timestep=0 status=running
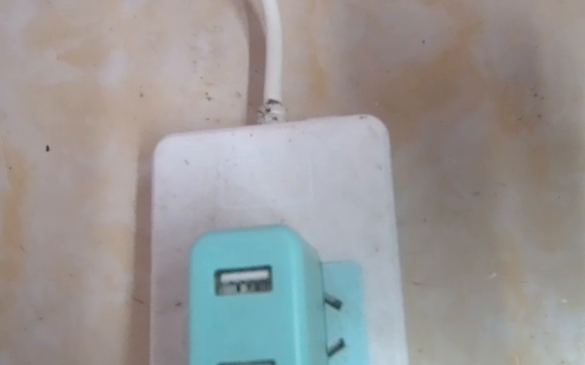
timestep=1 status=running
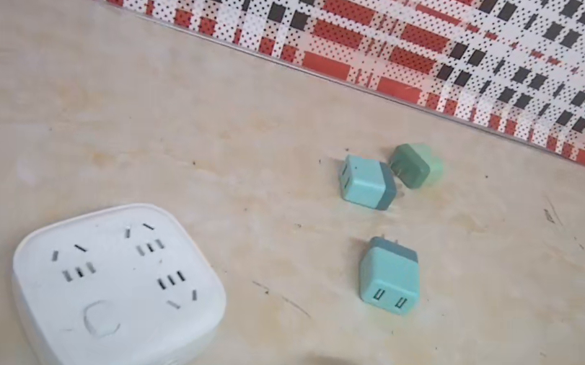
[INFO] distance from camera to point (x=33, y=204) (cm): 32.4
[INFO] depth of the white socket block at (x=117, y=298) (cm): 26.1
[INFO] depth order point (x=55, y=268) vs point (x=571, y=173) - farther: point (x=571, y=173)
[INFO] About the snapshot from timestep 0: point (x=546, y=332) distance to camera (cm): 16.1
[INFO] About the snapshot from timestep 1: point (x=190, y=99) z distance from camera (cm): 47.4
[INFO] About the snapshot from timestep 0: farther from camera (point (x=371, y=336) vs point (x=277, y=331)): point (x=371, y=336)
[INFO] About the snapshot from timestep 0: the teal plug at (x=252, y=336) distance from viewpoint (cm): 10.0
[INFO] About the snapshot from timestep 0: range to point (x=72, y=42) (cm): 21.1
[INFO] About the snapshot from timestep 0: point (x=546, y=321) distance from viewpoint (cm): 16.1
